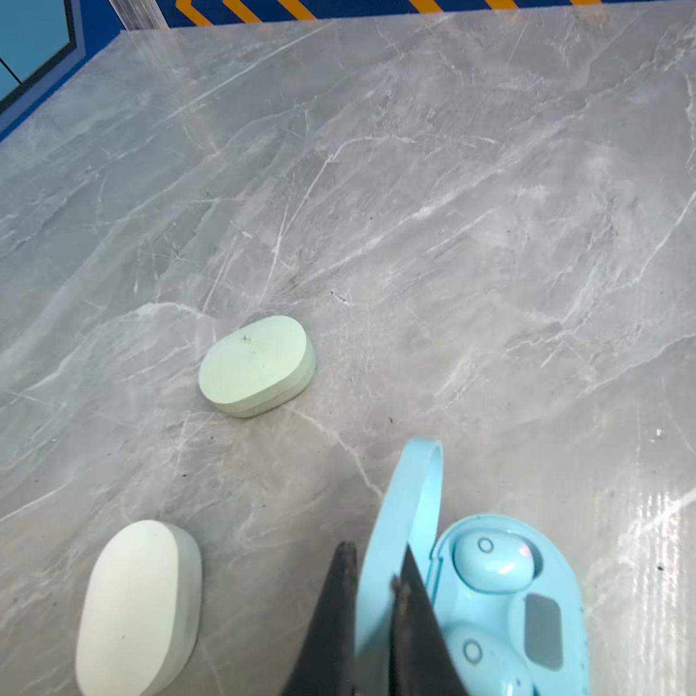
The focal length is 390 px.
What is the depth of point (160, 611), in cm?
15.3
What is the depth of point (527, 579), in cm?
10.8
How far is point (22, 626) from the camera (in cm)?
18.2
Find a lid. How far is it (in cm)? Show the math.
Location: (408, 518)
Edge pixels: (380, 628), (427, 440)
Apparent size = √((427 - 380)² + (628 - 440)²) = 194 px
True size ≈ 4.6 cm
Depth = focal length × true size / apparent size = 390 × 4.6 / 194 = 9.2 cm
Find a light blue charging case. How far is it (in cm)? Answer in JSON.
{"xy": [516, 636], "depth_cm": 9.6}
